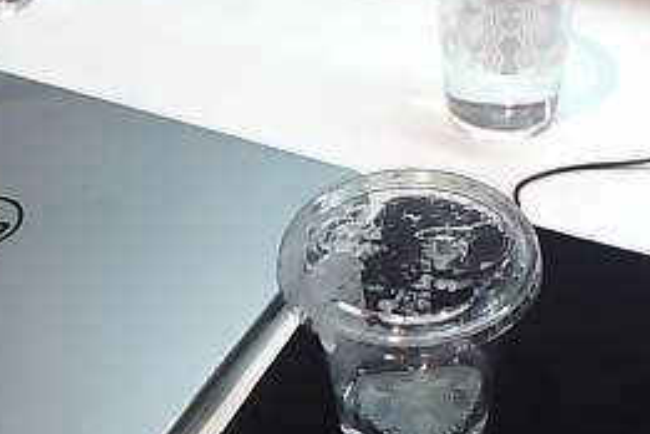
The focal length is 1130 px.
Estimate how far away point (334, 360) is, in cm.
41.9
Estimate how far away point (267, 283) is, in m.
0.536
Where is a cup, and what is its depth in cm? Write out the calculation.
Location: (412, 265)
Endpoints: (280, 275), (492, 354)
Span in the image = √((492 − 280)² + (354 − 275)²) = 226 px
Physical span ≈ 8.3 cm
Distance from the camera = focal length × physical span / span in the image = 1130 × 8.3 / 226 = 41.5 cm
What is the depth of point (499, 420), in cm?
49.0
